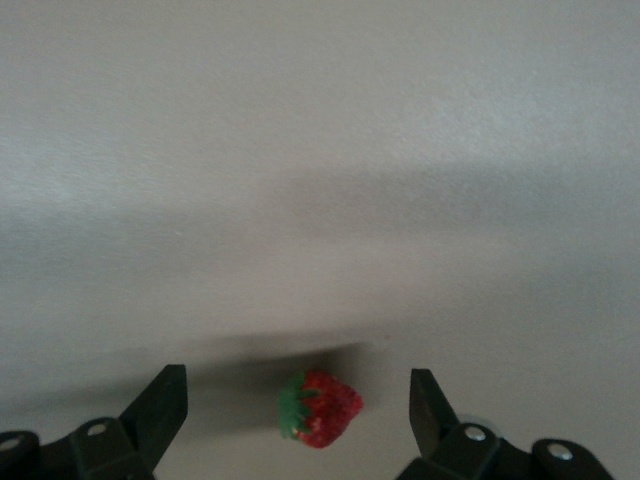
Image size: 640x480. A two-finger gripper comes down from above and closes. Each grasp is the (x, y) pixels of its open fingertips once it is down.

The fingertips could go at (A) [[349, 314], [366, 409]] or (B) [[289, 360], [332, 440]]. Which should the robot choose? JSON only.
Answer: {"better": "B", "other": "slips"}

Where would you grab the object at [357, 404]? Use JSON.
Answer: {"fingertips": [[284, 362], [347, 435]]}

